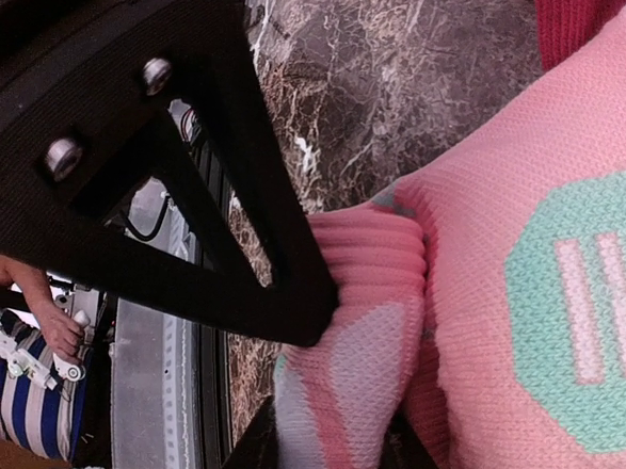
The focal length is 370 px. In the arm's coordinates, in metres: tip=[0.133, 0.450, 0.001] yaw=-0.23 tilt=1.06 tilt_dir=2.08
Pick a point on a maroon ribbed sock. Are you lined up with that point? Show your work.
Maroon ribbed sock: at (577, 1)
Where the gripper would land, going straight down: (332, 411)
Gap right in the image ≈ 0.082 m
Gap up in the image ≈ 0.091 m
Image right, in the arm's axes = (cos(yaw), sin(yaw)) = (cos(-0.23), sin(-0.23)) = (0.974, -0.228)
Image up, in the arm's axes = (-sin(yaw), cos(yaw)) = (0.228, 0.974)
Move = gap right × image right + gap up × image up = 0.082 × (0.974, -0.228) + 0.091 × (0.228, 0.974) = (0.101, 0.070) m
Goal = tip + move = (0.133, 0.450) + (0.101, 0.070) = (0.234, 0.520) m
Length of the move = √(0.101² + 0.070²) = 0.123 m
Lined up (within 0.02 m)? 0.123 ≥ 0.02, so no
